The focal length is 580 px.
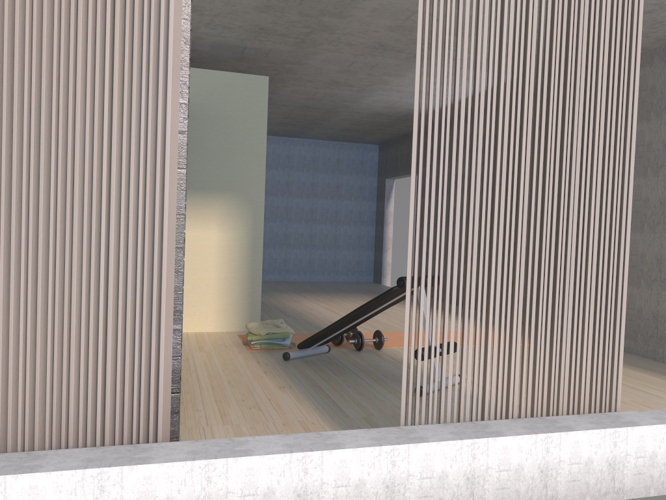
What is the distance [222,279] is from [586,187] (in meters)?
3.81

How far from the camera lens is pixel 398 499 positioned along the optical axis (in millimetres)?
2133

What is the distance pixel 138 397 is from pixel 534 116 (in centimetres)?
197

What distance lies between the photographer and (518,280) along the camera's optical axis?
2476 millimetres

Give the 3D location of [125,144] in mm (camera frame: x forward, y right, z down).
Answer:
(1997, -719, -366)

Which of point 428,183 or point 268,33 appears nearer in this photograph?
point 428,183

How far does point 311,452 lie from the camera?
6.65ft

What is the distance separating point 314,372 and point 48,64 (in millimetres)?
2832

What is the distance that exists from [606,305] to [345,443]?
1.39 metres

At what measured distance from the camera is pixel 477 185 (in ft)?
7.89

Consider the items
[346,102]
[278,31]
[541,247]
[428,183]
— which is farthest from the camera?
[346,102]

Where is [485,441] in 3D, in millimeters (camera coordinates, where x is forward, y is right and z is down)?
(2230, 590, 738)

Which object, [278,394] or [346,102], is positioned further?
[346,102]

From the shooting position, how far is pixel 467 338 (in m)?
5.76

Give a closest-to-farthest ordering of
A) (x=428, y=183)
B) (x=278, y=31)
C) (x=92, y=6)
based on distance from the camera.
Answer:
(x=92, y=6) < (x=428, y=183) < (x=278, y=31)

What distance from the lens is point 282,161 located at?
1106 centimetres

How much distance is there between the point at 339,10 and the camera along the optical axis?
179 inches

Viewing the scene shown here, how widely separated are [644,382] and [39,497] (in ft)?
13.4

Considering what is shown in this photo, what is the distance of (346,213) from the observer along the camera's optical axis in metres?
11.5

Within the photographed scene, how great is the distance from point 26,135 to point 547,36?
2082 mm

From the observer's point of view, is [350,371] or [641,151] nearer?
[350,371]

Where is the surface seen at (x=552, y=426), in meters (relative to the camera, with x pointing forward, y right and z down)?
(2.40, 0.91, 0.73)

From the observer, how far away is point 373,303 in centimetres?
402
